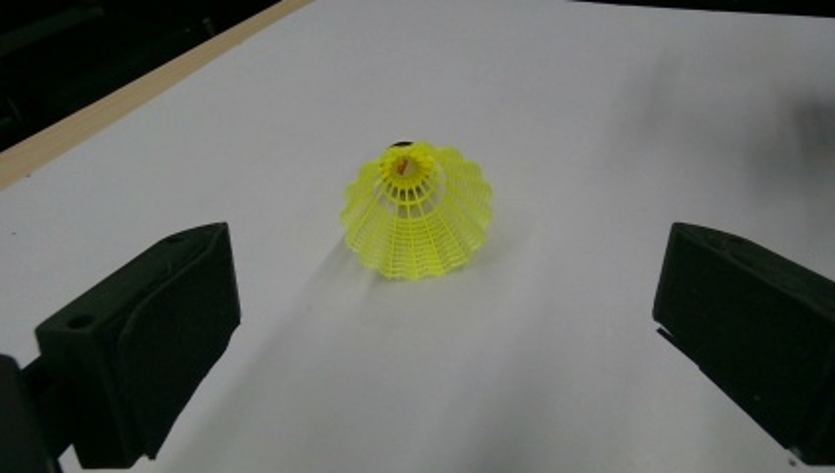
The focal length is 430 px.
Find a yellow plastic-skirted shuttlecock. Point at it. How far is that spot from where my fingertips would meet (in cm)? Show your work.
Where the fingertips would meet: pixel (454, 265), depth ≈ 11.4 cm
Yellow plastic-skirted shuttlecock: pixel (418, 211), depth ≈ 22.2 cm
Ahead = object depth - fingertip depth = 22.2 - 11.4 = 10.8 cm
Right of the fingertips ≈ -0.9 cm
Down from the fingertips ≈ -2.0 cm
Total distance = √(ahead² + right² + down²) = √(10.8² + (-0.9)² + (-2.0)²) = 11.0 cm
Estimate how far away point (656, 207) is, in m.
0.219
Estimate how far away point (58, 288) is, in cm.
20.6
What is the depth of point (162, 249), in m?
0.079
